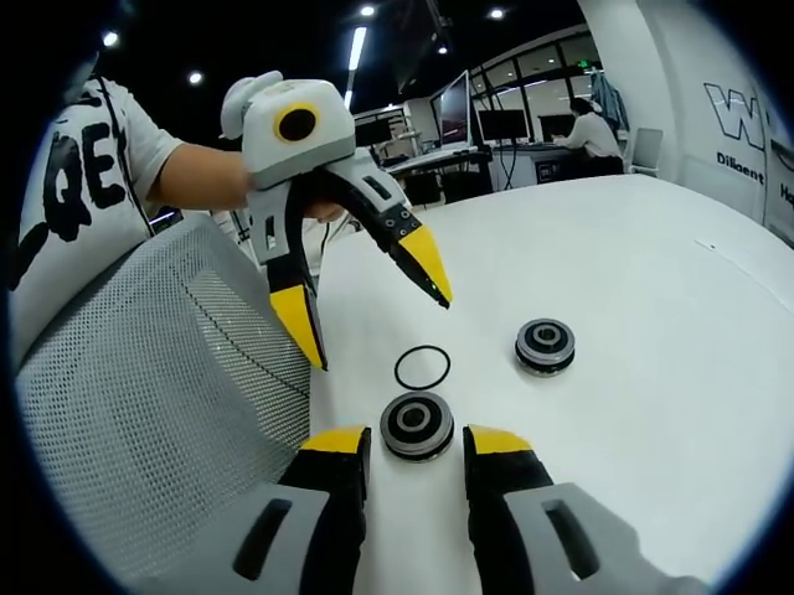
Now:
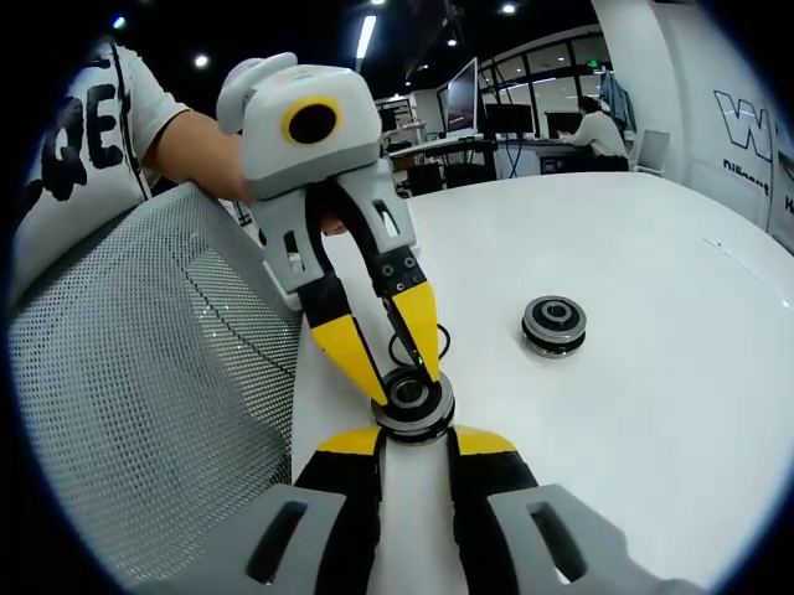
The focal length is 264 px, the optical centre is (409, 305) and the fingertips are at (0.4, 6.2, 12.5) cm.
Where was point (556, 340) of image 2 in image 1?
[547, 362]
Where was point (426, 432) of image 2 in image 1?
[430, 451]
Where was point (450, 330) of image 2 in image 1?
[450, 354]
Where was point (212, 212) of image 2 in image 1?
[218, 243]
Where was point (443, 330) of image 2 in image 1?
[443, 353]
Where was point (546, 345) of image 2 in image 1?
[538, 366]
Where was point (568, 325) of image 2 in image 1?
[558, 347]
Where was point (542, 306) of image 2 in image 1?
[533, 330]
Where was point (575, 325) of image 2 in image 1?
[564, 346]
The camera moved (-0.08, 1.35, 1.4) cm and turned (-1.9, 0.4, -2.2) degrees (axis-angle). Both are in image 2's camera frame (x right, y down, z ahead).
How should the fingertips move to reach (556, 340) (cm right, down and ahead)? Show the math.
In image 1: (547, 362)
Lens distortion: too large to triangulate
Estimated depth ≈ 13.4 cm
Right of the camera ≈ 8.5 cm
Down from the camera ≈ 2.0 cm
Offset = (right, down, depth) - fingertips = (8.5, 2.0, 13.4) - (0.4, 6.2, 12.5) = (8.1, -4.2, 0.9) cm
Is that point where the fingertips would close? no
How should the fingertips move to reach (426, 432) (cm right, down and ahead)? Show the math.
In image 1: (430, 451)
Lens distortion: too large to triangulate
Estimated depth ≈ 11.1 cm
Right of the camera ≈ 0.8 cm
Down from the camera ≈ 5.9 cm
Offset = (right, down, depth) - fingertips = (0.8, 5.9, 11.1) - (0.4, 6.2, 12.5) = (0.4, -0.3, -1.4) cm
Is that point where the fingertips would close? yes
